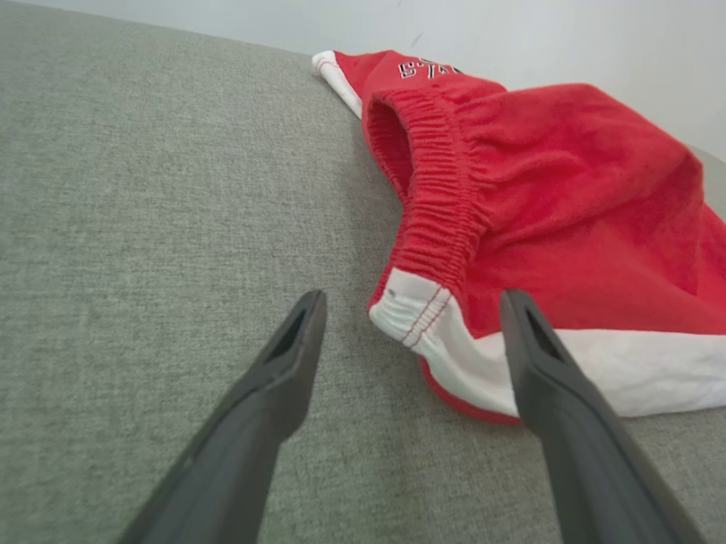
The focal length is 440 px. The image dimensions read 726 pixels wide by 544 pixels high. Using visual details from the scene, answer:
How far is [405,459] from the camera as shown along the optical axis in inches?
5.05

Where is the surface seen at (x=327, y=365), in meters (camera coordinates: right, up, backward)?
(-0.012, -0.031, -0.142)

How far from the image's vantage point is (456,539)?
117 millimetres

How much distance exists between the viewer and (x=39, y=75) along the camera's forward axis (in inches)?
8.38

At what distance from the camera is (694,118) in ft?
2.281

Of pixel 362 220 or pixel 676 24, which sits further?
pixel 676 24

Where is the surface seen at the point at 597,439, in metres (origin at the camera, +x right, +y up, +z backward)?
(0.037, -0.027, -0.065)

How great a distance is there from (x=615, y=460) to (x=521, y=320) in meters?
0.035

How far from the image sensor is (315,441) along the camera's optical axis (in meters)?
0.124

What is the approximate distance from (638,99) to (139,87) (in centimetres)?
72.2

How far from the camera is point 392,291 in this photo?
12.6cm

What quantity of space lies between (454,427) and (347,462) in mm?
38

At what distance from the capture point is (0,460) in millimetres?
103

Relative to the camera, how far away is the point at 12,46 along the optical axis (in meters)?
0.230

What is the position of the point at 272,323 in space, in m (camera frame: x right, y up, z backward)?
(-0.030, -0.017, -0.147)

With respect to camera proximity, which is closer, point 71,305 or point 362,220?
point 71,305

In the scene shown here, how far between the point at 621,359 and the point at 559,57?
580 millimetres

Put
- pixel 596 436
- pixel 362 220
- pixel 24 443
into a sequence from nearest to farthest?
pixel 596 436
pixel 24 443
pixel 362 220

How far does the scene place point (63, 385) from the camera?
0.385 feet

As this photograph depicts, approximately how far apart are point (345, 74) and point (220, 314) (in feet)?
0.661

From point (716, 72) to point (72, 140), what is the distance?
0.868 meters

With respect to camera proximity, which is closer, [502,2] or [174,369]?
[174,369]

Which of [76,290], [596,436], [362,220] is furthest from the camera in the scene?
[362,220]
